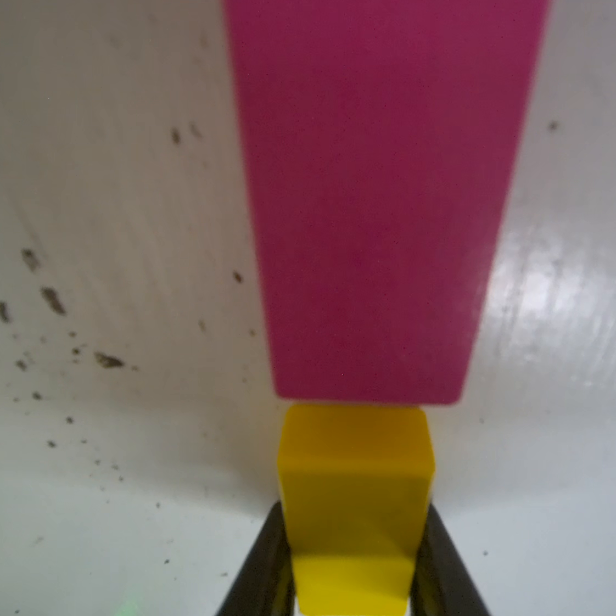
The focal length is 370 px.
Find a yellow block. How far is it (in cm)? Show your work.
Position in the image: (352, 475)
Opposite edges: (282, 510), (427, 512)
Span in the image = sqrt((427 - 282)^2 + (512 - 510)^2) = 145 px
Actual span ≈ 2.8 cm
Distance = focal length * actual span / span in the image = 370 * 2.8 / 145 = 7.1 cm
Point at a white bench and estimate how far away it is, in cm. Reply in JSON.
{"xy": [56, 214], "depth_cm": 5.6}
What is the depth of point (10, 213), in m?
0.056
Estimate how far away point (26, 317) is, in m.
0.066
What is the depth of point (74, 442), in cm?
8.5
